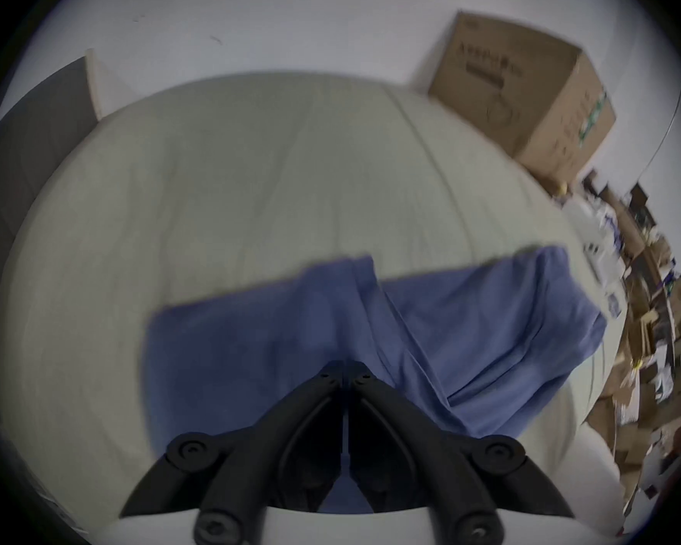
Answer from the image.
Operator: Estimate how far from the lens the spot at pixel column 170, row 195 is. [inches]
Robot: It's 7.2 inches away.
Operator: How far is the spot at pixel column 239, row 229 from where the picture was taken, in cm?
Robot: 17.4 centimeters, roughly.
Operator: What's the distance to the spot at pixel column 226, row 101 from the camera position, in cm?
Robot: About 33.6 centimeters from the camera.
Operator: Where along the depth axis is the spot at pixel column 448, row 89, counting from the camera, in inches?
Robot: Close to 24.6 inches.
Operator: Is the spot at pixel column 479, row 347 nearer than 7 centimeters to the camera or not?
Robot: No
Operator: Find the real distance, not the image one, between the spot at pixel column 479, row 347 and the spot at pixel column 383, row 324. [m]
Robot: About 0.086 meters.
